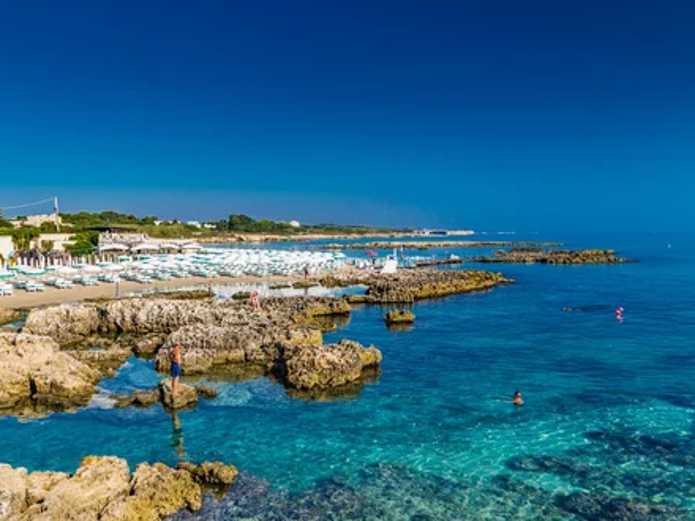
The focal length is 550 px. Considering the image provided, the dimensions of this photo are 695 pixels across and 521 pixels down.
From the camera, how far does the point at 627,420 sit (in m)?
16.7

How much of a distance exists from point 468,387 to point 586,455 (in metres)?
6.15

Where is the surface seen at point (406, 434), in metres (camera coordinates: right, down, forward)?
(1.61, 4.82, 15.24)

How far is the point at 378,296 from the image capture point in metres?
43.0

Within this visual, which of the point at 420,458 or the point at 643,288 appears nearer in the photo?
the point at 420,458

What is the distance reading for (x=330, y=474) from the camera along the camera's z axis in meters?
12.6

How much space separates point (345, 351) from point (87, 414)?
31.0 feet

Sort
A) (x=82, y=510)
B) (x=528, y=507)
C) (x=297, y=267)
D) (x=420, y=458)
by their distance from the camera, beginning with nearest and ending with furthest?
(x=82, y=510) → (x=528, y=507) → (x=420, y=458) → (x=297, y=267)

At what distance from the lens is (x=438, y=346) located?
27.1 meters

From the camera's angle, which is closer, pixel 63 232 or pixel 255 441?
pixel 255 441

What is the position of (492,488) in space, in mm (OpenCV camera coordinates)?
(3107, 4956, 12110)

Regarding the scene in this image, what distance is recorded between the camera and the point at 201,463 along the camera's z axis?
1242 centimetres

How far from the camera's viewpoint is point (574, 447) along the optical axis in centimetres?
1458

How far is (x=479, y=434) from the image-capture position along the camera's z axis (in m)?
15.3

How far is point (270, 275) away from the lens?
186 ft

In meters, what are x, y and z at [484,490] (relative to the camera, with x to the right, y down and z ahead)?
(2.92, 4.96, 12.03)

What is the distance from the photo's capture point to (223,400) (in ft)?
58.2

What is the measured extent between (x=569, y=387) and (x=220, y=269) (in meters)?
41.5

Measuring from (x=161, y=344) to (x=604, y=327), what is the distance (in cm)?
2438

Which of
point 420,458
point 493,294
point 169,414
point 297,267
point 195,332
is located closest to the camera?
point 420,458

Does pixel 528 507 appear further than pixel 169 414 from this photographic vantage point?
No

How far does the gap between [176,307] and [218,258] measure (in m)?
34.2

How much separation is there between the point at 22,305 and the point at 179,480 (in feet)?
91.4
